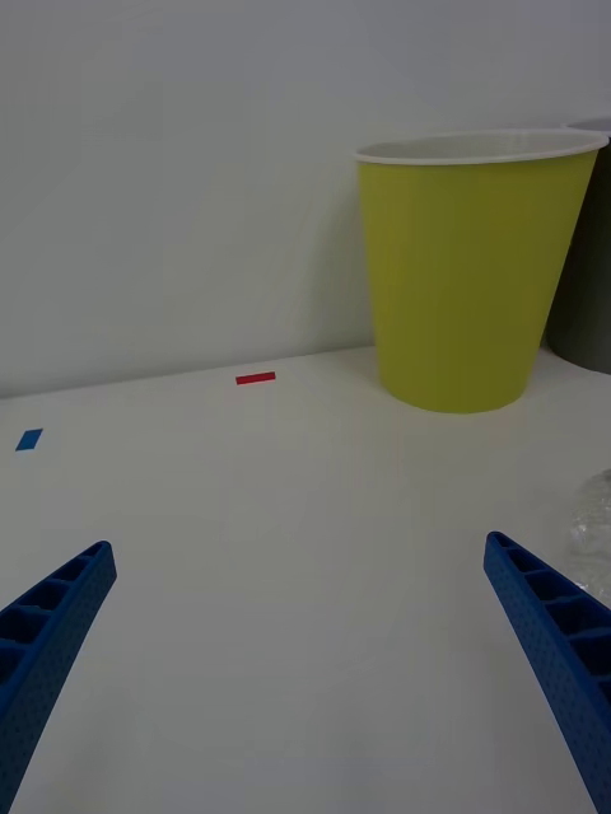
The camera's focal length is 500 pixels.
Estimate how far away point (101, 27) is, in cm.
43.7
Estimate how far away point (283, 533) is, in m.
0.378
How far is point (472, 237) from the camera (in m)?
0.387
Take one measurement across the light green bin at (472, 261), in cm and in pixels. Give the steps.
Actual span ≈ 28.1 cm
Edges: (480, 131), (501, 406)
Span in the image = √((501 − 480)² + (406 − 131)²) = 276 px
